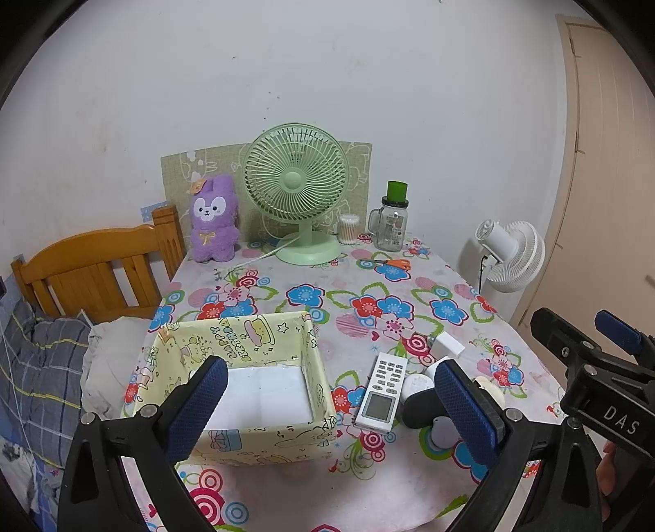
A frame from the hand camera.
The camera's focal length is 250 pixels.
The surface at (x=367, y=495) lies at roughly 7.8 in from the camera.
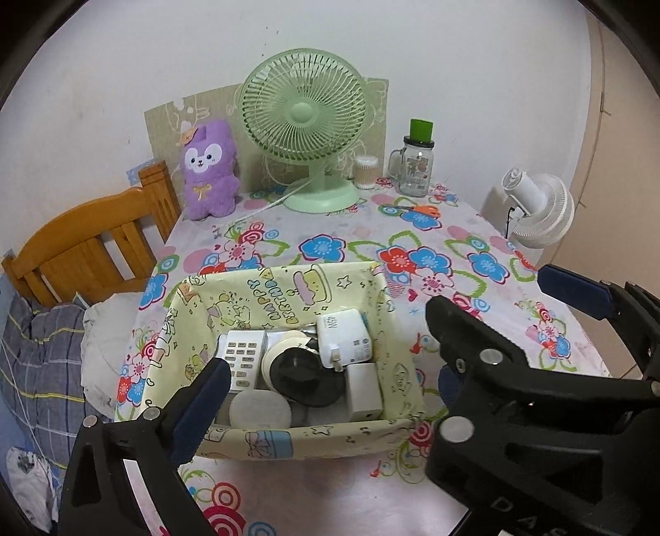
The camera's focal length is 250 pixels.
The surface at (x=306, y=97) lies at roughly 12.0 in from the camera.
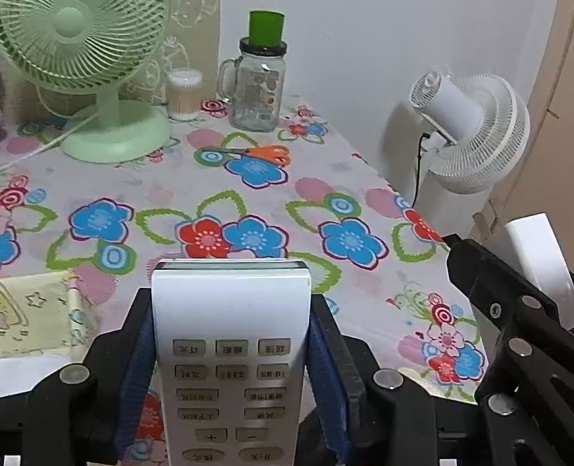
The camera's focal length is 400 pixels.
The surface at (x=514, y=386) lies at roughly 3.0 in from the camera.
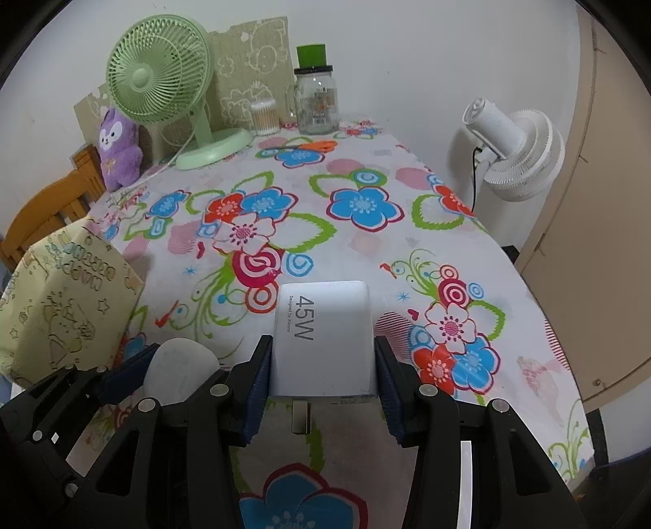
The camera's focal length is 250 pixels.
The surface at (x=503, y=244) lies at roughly 40.1 in from the camera.
